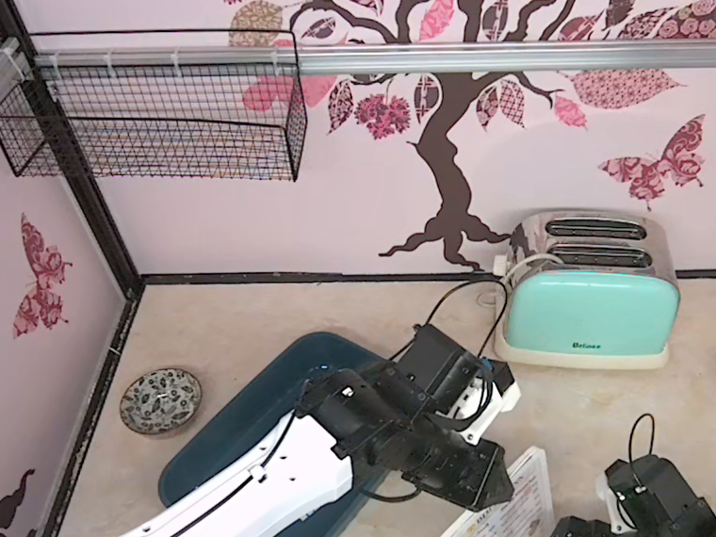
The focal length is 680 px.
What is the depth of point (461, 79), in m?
0.999
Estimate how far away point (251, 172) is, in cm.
89.2
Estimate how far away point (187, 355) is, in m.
1.136
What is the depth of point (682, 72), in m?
1.000
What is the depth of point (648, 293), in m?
1.001
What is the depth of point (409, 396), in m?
0.574
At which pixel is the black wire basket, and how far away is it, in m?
(130, 105), 0.963 m
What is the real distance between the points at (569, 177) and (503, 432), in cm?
44.4
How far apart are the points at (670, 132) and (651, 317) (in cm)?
30.6
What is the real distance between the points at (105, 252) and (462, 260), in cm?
62.5
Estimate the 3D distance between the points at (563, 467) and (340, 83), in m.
0.648
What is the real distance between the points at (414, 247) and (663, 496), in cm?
71.4
